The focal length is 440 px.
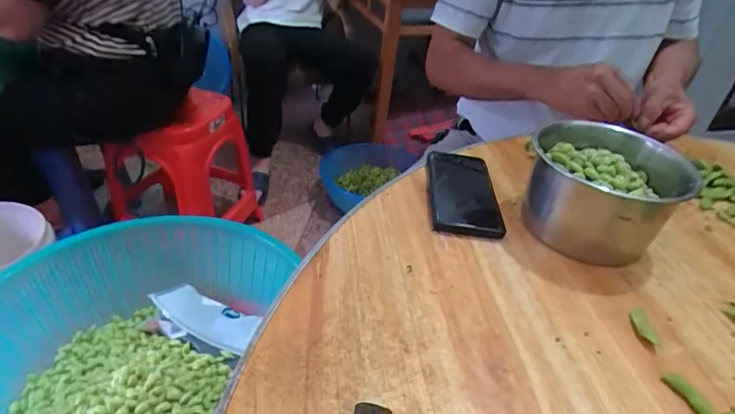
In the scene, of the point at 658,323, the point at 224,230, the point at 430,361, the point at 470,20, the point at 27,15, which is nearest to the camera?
the point at 430,361

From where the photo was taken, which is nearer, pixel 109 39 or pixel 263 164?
pixel 109 39

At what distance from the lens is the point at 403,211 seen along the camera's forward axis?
0.482 m

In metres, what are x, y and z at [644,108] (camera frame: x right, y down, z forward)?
(0.398, -0.142, 0.637)

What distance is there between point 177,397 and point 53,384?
7.34 inches

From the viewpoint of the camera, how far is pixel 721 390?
0.336 metres

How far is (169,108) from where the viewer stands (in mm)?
1169

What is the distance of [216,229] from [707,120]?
2.235 m

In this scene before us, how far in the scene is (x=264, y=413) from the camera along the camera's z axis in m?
0.293

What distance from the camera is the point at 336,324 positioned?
35.6 cm

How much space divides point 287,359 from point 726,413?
1.045 feet

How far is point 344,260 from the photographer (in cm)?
41.4

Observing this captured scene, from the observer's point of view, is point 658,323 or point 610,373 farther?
point 658,323

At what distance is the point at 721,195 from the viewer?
22.46 inches

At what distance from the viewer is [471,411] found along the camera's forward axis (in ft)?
1.004

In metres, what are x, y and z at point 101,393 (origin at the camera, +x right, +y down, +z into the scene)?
(-0.297, 0.208, 0.494)

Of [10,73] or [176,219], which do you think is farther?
[10,73]

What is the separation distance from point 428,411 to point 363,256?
15.7 centimetres

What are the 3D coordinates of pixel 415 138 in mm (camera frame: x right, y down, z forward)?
(204, -290, 1867)

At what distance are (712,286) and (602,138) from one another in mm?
183

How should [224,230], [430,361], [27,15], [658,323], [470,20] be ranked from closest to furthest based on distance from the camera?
[430,361] < [658,323] < [224,230] < [470,20] < [27,15]

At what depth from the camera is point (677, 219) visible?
0.521 m

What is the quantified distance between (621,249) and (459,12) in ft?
1.766
